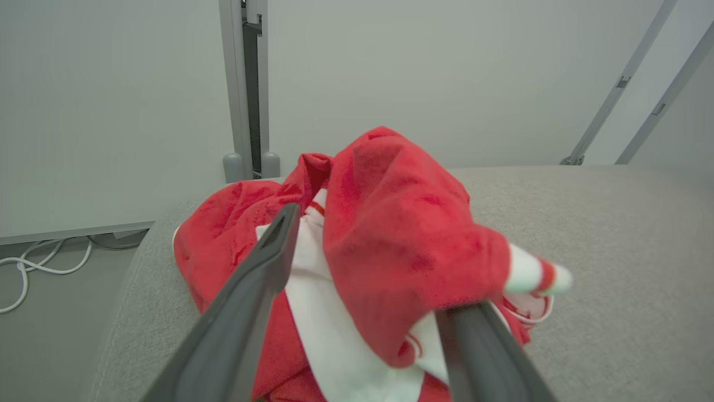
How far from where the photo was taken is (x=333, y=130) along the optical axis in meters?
0.626

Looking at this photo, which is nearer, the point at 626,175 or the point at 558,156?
the point at 626,175

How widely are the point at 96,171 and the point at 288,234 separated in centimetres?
63.4

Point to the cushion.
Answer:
(613, 234)

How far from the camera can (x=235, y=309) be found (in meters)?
0.064

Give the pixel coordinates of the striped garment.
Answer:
(401, 234)

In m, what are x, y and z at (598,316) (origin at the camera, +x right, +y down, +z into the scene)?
(0.197, 0.093, 0.210)

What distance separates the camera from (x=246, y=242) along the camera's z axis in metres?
0.153

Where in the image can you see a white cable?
(22, 268)

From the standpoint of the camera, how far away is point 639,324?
0.206 meters

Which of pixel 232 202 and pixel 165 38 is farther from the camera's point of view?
pixel 165 38

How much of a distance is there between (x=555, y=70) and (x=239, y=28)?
0.779 m

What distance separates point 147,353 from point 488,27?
0.760 metres

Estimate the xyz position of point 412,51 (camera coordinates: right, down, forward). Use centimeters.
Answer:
(12.3, -31.4, 56.7)

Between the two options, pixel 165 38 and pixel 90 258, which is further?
pixel 90 258

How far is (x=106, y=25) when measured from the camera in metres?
0.387

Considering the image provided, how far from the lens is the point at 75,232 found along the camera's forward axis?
0.562 meters

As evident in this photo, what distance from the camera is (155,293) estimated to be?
0.201 metres

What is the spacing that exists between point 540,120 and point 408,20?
56.8cm

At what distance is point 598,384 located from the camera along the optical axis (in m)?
0.165
